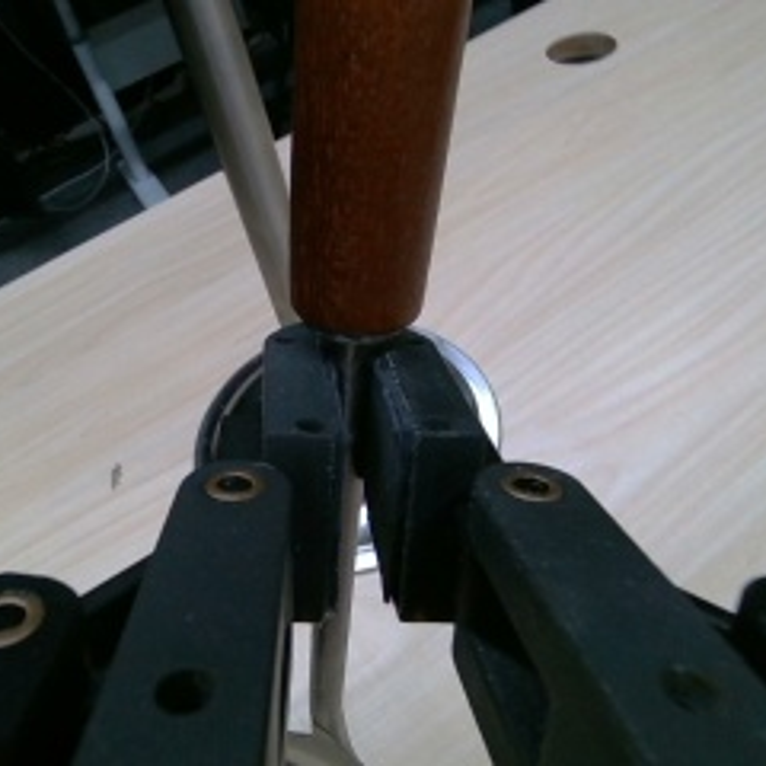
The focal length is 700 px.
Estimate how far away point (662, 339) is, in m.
0.330
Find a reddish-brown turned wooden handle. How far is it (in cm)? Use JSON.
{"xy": [378, 46], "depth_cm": 7.8}
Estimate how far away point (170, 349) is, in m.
0.410
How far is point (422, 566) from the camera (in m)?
0.084
